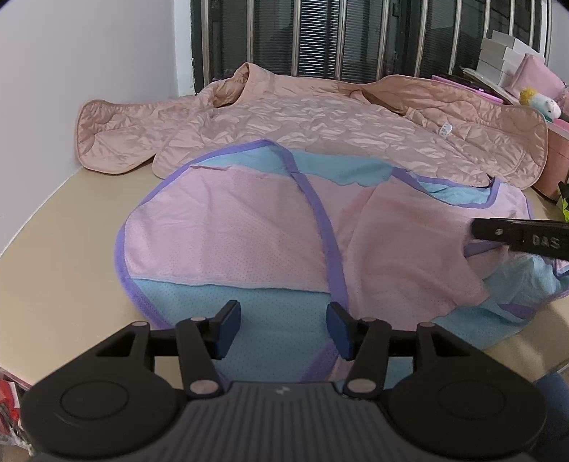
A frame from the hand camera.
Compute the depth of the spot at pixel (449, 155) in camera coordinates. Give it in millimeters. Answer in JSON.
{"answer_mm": 401}

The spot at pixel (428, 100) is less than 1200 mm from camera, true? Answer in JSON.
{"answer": true}

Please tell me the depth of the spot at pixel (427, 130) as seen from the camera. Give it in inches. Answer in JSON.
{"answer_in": 19.7}

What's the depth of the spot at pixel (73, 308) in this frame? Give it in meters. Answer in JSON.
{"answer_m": 0.161}

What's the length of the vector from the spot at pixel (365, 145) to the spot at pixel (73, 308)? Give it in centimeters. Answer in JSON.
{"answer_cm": 42.4}

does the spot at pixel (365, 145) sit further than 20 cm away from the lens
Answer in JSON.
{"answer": true}

